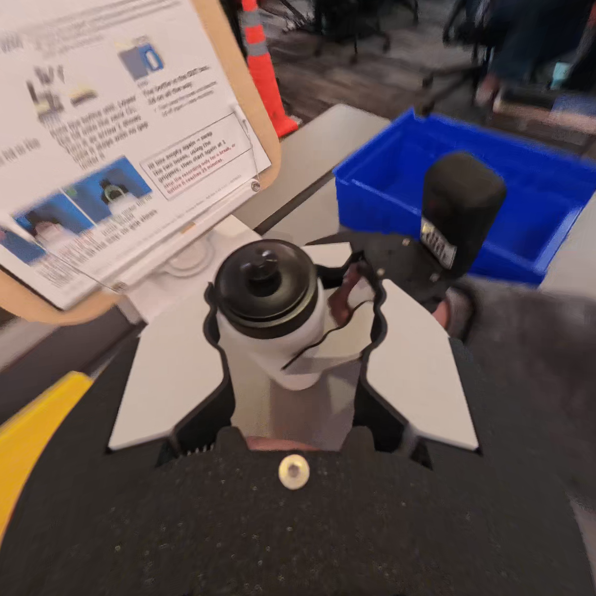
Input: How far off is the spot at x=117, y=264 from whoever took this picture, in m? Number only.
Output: 0.255
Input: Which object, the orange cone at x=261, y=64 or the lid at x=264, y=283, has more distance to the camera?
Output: orange cone
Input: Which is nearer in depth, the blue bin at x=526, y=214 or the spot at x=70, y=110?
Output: spot at x=70, y=110
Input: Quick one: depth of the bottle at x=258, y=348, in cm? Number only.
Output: 16.4
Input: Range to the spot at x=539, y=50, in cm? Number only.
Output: 128.1
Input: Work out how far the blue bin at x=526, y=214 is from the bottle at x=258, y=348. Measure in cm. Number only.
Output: 47.9
